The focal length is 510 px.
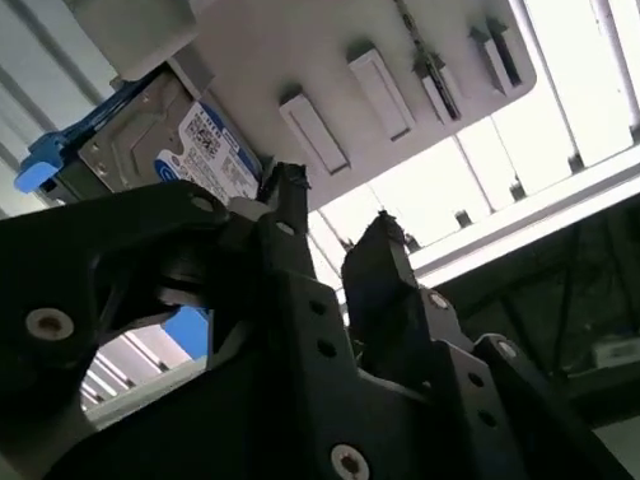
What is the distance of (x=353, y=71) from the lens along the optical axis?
0.967ft

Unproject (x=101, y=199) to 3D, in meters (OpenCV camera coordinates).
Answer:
(-0.040, -0.007, 0.090)

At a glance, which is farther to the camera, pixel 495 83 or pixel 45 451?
pixel 495 83

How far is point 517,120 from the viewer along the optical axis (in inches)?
12.63

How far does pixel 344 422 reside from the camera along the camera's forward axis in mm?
68

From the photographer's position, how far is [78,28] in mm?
288

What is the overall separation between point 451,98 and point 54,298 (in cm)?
25.3

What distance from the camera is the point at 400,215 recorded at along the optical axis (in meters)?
0.356

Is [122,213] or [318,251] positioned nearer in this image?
[122,213]

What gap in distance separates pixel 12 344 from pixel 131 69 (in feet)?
0.407

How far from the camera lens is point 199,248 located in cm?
10.4

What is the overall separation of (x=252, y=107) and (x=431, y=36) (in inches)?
4.35

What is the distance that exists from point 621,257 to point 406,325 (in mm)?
1437

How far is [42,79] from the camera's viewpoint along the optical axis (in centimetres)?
30.3

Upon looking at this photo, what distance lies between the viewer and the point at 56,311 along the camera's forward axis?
0.219 ft

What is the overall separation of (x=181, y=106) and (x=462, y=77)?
162mm

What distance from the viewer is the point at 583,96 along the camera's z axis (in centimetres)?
31.3

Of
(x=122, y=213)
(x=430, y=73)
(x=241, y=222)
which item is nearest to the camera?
(x=122, y=213)

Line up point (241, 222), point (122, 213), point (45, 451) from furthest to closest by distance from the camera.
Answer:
point (241, 222)
point (122, 213)
point (45, 451)

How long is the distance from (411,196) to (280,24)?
0.141 m

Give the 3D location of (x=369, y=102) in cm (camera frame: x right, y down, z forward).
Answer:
(3.0, -8.2, 30.4)

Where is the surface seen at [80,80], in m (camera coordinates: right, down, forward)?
(-0.147, -0.098, 0.304)

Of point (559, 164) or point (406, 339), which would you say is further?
point (559, 164)
